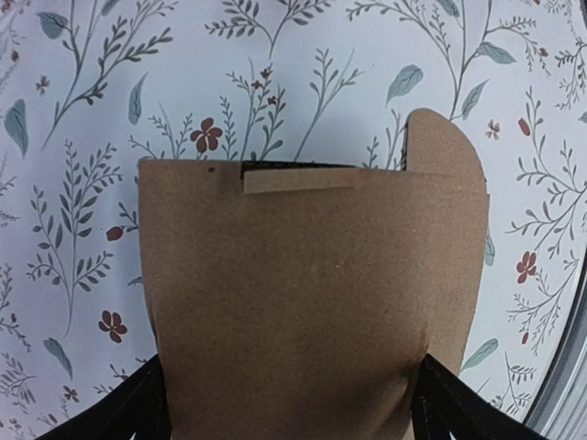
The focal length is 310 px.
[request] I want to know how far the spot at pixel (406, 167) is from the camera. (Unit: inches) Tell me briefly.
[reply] In camera coordinates, the spot at pixel (406, 167) has a depth of 5.3 in.
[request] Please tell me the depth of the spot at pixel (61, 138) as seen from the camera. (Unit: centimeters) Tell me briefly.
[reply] The spot at pixel (61, 138) has a depth from the camera of 12.4 cm.
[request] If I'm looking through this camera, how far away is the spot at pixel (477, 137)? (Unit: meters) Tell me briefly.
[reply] From where the picture was taken, the spot at pixel (477, 137) is about 0.136 m away.
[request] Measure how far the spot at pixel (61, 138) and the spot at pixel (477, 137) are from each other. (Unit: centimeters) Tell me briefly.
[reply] distance from the spot at pixel (61, 138) to the spot at pixel (477, 137) is roughly 20.9 cm
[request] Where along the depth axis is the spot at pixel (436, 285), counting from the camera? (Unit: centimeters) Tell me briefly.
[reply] From where the picture was taken, the spot at pixel (436, 285) is about 8.8 cm away.
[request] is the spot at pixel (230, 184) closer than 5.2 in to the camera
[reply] yes
